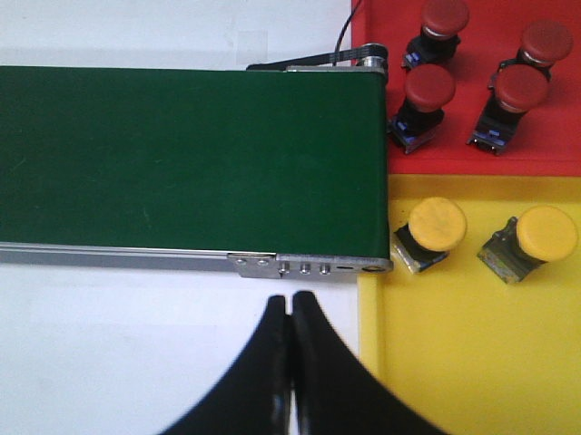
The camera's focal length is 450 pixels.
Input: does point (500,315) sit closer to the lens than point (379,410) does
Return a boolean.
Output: False
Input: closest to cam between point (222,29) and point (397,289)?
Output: Point (397,289)
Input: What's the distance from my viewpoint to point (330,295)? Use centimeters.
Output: 36 cm
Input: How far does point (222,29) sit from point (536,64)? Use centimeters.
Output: 29 cm
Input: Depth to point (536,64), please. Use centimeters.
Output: 35 cm
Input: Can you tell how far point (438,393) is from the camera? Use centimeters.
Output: 33 cm
